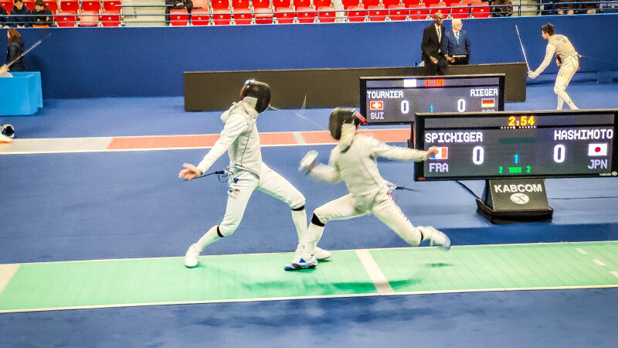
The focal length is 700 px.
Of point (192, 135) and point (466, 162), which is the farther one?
point (192, 135)

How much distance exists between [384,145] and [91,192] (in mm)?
4901

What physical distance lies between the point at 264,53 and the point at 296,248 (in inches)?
497

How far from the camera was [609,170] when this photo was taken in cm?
779

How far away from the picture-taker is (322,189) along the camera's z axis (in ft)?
31.1

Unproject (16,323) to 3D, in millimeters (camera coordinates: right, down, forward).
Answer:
(-2277, 1164, 5461)

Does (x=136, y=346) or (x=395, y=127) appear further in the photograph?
(x=395, y=127)

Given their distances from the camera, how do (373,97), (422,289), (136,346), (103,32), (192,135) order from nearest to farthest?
(136,346)
(422,289)
(373,97)
(192,135)
(103,32)

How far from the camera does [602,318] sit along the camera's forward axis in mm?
5422

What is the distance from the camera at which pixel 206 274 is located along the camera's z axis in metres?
6.50

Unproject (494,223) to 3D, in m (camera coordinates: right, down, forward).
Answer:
(2.08, 0.56, 7.88)

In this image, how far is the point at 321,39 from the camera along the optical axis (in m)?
19.2

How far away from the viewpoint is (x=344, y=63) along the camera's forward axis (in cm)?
1939

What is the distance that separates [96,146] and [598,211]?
8.30m

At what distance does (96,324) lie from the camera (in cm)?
545

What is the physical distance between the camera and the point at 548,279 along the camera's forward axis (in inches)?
245

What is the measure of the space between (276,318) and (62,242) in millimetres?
3107

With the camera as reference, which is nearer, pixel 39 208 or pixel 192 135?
pixel 39 208

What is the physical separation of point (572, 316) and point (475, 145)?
2712mm

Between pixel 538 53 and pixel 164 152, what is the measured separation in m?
12.7

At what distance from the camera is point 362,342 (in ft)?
16.7

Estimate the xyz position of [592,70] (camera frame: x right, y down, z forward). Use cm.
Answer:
(844, -307, 2084)

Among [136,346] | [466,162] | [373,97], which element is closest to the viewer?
[136,346]
